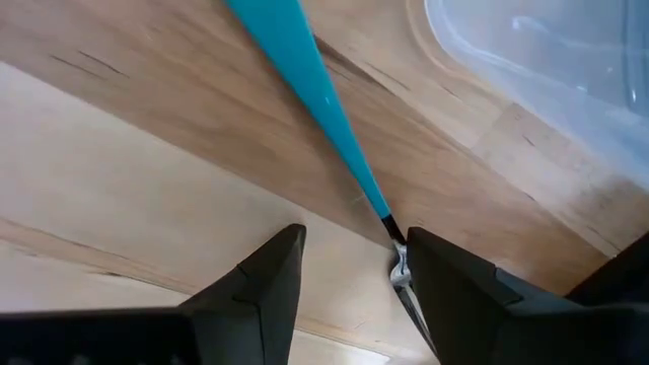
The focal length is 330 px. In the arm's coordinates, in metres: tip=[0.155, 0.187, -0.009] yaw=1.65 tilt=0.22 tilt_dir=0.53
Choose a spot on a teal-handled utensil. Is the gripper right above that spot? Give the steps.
Teal-handled utensil: pixel (303, 82)
Going straight down, the gripper lands at: (358, 224)
Error right in the picture ≈ -0.017 m
Error up in the picture ≈ 0.051 m
Picture right, in the arm's axes = (cos(yaw), sin(yaw)) = (cos(1.65), sin(1.65)) = (-0.079, 0.997)
Picture up, in the arm's axes = (-sin(yaw), cos(yaw)) = (-0.997, -0.079)
Move = error right * picture right + error up * picture up = -0.017 * (-0.079, 0.997) + 0.051 * (-0.997, -0.079) = (-0.050, -0.021) m
Goal = tip + move = (0.155, 0.187) + (-0.050, -0.021) = (0.105, 0.166) m
Distance to move = sqrt((-0.050)^2 + (-0.021)^2) = 0.054 m
Lined up (within 0.02 m)? 0.054 >= 0.02, so no
